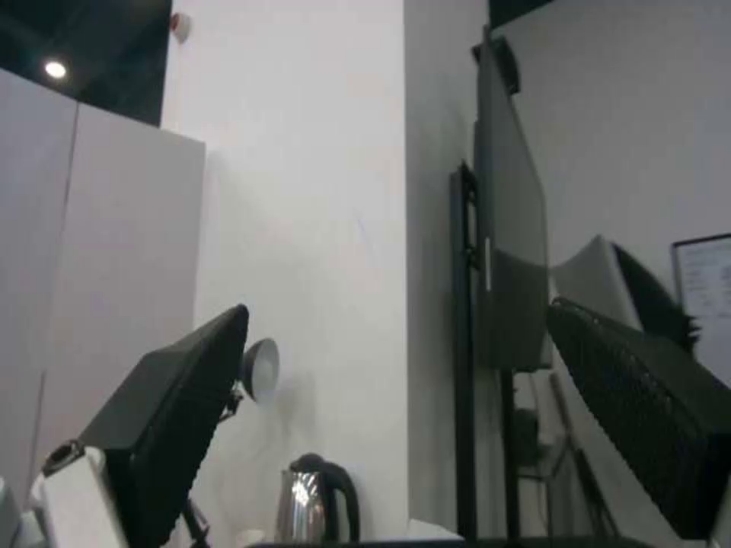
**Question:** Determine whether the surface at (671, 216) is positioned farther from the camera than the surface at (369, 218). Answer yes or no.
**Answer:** yes

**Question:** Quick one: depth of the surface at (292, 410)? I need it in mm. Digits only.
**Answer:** 1072

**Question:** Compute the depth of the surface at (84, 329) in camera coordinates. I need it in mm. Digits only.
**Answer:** 1148

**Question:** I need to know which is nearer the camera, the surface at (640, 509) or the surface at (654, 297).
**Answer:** surface at (654, 297)

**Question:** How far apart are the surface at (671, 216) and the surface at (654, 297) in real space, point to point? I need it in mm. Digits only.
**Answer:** 1413

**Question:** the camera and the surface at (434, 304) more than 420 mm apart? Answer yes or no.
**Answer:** yes

